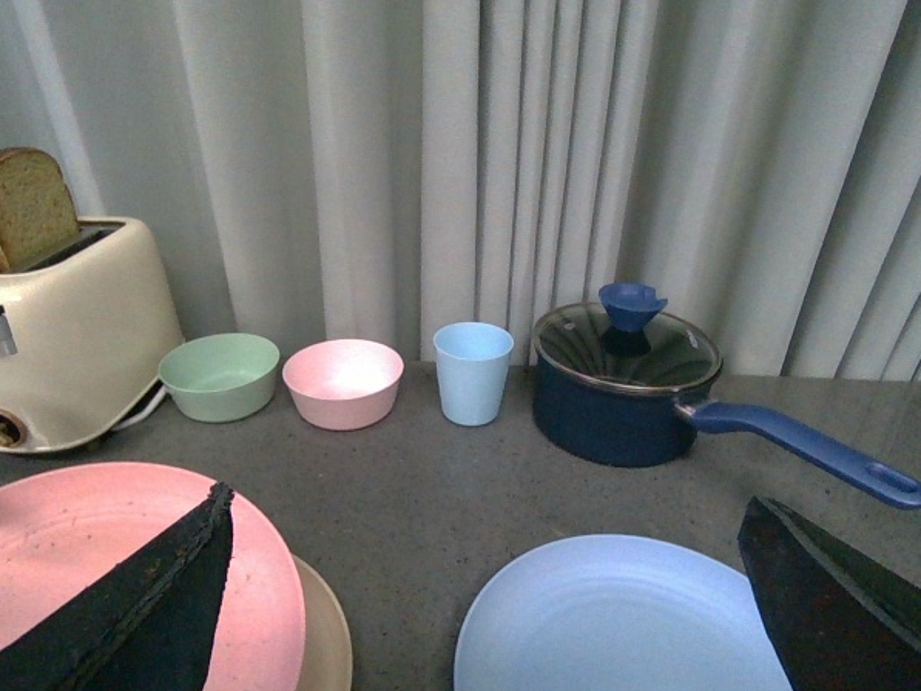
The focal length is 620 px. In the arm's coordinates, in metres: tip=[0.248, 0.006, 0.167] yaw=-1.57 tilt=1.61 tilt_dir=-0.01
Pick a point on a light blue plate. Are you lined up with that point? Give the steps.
Light blue plate: at (616, 654)
Going straight down, the gripper lands: below the picture
Gap right in the picture ≈ 0.099 m
Gap up in the picture ≈ 0.175 m
Picture right, in the arm's axes = (cos(yaw), sin(yaw)) = (cos(-1.57), sin(-1.57)) = (0.001, -1.000)
Picture up, in the arm's axes = (-sin(yaw), cos(yaw)) = (1.000, 0.001)
Move = gap right × picture right + gap up × picture up = 0.099 × (0.001, -1.000) + 0.175 × (1.000, 0.001) = (0.175, -0.099) m
Goal = tip + move = (0.248, 0.006) + (0.175, -0.099) = (0.423, -0.093) m
Distance to move = √(0.175² + (-0.099)²) = 0.201 m
Lined up (within 0.02 m)? 0.201 ≥ 0.02, so no
